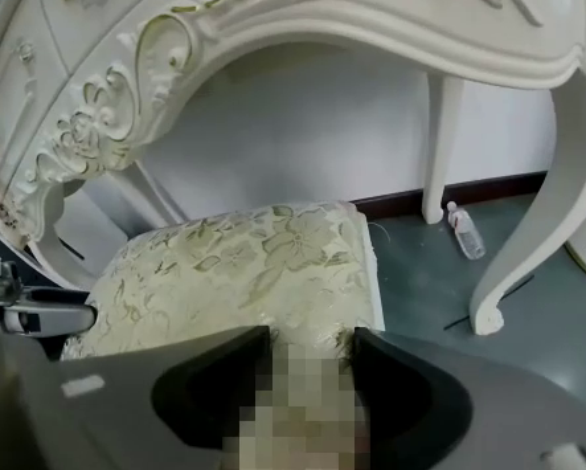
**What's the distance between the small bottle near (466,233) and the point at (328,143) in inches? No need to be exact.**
20

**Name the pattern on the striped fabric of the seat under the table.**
It's floral, not striped.

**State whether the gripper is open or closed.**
The gripper is open, with a gap between its two dark fingertips.

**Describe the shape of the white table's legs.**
The table's legs are curved and slender, flaring into small feet at the bottom.

